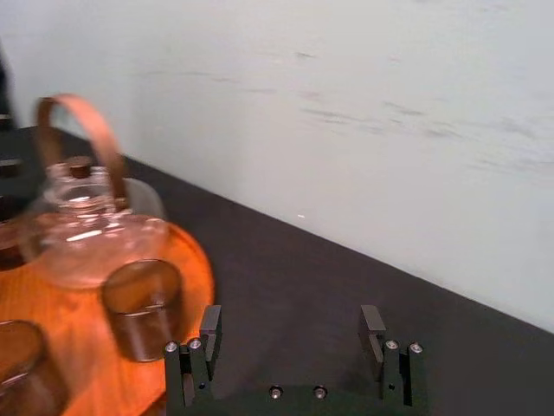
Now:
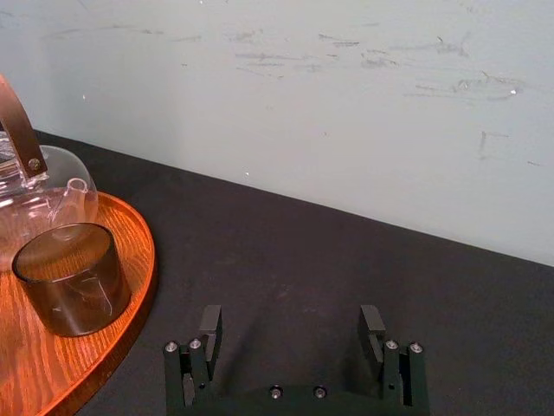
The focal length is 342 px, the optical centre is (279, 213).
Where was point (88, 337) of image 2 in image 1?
[151, 364]
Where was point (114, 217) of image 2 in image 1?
[180, 248]
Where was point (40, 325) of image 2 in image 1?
[111, 345]
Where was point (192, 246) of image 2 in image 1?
[245, 285]
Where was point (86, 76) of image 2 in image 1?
[166, 112]
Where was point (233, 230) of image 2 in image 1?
[284, 273]
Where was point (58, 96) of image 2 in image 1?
[139, 126]
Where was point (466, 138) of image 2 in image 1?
[526, 213]
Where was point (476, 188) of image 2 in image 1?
[533, 263]
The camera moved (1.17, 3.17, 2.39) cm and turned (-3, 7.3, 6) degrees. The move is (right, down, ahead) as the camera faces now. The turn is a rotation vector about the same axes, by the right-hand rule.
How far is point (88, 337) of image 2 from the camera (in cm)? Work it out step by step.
Same point in image 1: (151, 364)
Lens distortion: small
With the camera's turn undone = (151, 364) rotated by (3, -7.3, -6) degrees = (119, 366)
Disparity in x = 119 - 88 = 31 px
Pixels from centre = 119 - 279 = -160 px
Depth = (focal length * move right - pixels from centre * move ahead) / disparity = (342 * 1.17 - (-160) * 2.39) / 31 = (400.14 - (-382.4)) / 31 = 782.54 / 31 = 25.2 cm
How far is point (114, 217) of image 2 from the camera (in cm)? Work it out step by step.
Same point in image 1: (180, 248)
Lens distortion: small
With the camera's turn undone = (180, 248) rotated by (3, -7.3, -6) degrees = (135, 244)
Disparity in y = 244 - 217 = 27 px
Pixels from centre = 244 - 213 = 31 px
Depth = (focal length * move down - pixels from centre * move ahead) / disparity = (342 * 3.17 - 31 * 2.39) / 27 = (1084.14 - 74.09) / 27 = 1010.05 / 27 = 37.4 cm
